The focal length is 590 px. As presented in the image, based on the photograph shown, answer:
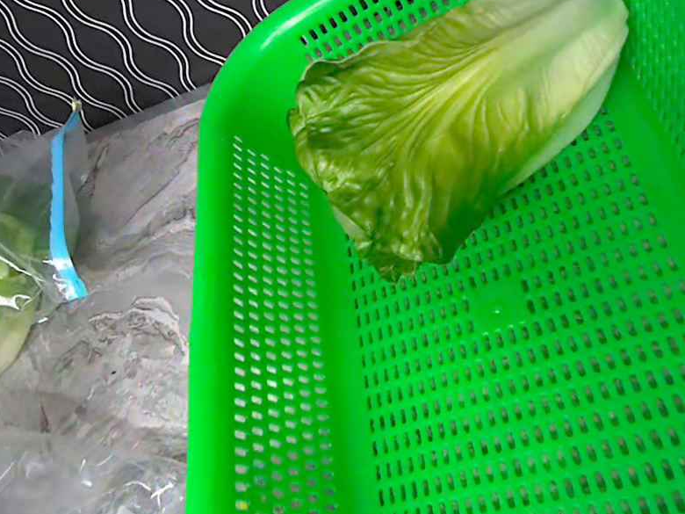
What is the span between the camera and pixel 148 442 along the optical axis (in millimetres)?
416

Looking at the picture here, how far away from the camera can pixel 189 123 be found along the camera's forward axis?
0.549 m

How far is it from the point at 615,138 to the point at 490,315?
0.108m

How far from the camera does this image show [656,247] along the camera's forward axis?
28.6cm

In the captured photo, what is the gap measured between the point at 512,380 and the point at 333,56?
0.684ft

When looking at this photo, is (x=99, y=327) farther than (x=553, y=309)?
Yes

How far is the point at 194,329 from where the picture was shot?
29.2 centimetres

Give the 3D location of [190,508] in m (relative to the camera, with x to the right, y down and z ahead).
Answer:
(-0.066, 0.100, 0.253)

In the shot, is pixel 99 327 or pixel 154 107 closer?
pixel 99 327

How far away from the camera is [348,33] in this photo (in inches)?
14.24

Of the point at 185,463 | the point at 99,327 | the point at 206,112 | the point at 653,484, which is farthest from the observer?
the point at 99,327

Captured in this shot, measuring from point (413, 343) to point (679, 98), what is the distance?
0.168m

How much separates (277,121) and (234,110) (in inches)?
1.22

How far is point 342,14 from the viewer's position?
357mm

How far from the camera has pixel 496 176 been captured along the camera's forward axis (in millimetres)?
279

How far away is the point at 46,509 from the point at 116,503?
0.074 metres

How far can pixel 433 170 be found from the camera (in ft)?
0.877

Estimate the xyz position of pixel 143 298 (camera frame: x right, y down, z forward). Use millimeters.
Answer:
(-167, 31, 484)

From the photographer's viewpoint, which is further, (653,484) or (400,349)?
(400,349)

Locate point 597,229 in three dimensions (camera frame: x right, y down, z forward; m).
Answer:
(0.127, -0.013, 0.304)

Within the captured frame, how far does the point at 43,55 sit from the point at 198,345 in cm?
44.3

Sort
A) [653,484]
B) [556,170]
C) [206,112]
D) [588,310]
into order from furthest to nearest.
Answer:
[206,112]
[556,170]
[588,310]
[653,484]

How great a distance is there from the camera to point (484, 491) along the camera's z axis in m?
0.284
